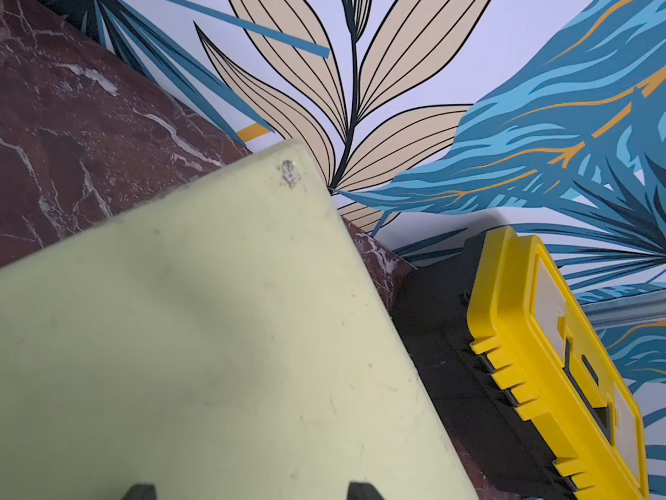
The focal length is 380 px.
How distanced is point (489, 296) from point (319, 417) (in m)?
0.370

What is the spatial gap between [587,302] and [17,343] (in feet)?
2.926

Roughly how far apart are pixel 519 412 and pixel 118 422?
498 mm

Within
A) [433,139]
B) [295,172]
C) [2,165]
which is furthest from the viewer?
[433,139]

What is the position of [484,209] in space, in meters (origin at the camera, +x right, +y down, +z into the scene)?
(0.196, -0.049, 0.589)

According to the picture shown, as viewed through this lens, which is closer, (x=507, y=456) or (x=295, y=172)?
(x=295, y=172)

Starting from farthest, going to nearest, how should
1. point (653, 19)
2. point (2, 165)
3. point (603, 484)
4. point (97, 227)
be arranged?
1. point (603, 484)
2. point (653, 19)
3. point (2, 165)
4. point (97, 227)

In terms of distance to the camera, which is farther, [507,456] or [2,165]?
[507,456]

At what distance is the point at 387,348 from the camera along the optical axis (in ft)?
0.588

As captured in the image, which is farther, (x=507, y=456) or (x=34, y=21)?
(x=507, y=456)

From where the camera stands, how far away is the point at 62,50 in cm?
33.4

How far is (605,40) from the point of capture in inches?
15.74

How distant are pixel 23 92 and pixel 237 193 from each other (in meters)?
0.307

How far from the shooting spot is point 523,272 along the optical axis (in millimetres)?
488

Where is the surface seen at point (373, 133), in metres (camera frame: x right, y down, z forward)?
(0.040, -0.124, 0.477)

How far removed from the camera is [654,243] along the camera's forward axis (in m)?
0.647

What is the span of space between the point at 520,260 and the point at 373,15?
0.305 metres

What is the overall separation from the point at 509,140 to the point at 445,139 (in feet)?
0.220

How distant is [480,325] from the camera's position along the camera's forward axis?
17.75 inches

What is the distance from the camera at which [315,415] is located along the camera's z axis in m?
0.136

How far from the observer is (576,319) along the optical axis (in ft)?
1.841

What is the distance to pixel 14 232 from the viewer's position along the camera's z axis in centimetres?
26.0

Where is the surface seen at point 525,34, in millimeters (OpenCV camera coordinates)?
(158, -172, 392)
